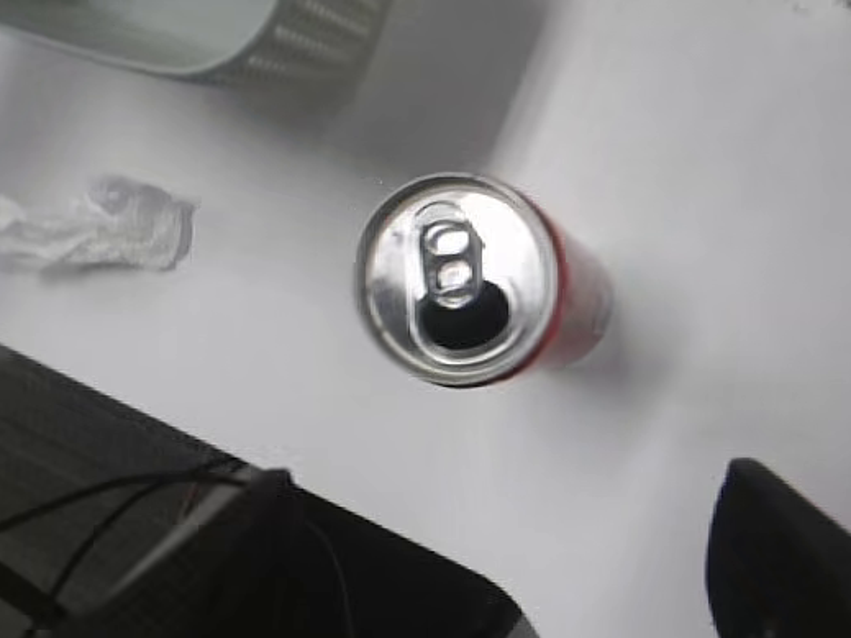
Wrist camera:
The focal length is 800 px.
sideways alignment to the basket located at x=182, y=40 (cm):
left: 14
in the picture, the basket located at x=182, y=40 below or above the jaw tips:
above
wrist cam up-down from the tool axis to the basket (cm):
up: 5
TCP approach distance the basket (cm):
29
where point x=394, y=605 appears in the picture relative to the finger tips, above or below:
below
